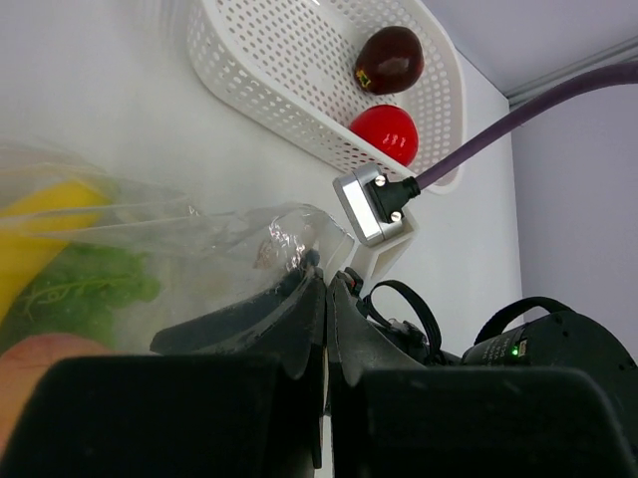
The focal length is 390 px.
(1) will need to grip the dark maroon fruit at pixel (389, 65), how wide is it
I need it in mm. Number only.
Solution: 80
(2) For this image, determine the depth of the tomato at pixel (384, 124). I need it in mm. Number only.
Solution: 420
